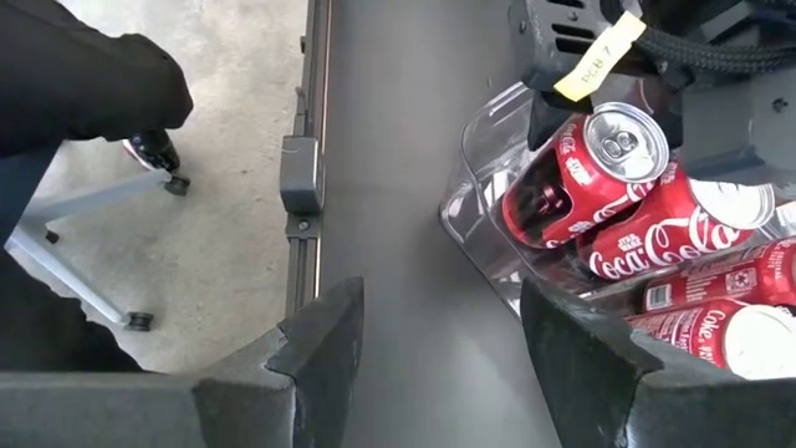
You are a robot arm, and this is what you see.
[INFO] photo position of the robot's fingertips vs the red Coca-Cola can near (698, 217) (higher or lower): lower
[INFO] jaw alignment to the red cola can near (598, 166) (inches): 4 to the right, then 0 up
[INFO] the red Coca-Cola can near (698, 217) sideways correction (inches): 6 to the right
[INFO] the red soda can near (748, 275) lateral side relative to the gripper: right
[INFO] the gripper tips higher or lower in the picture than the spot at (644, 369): higher
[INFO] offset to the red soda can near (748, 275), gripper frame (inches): 8 to the right, then 2 down, then 5 forward
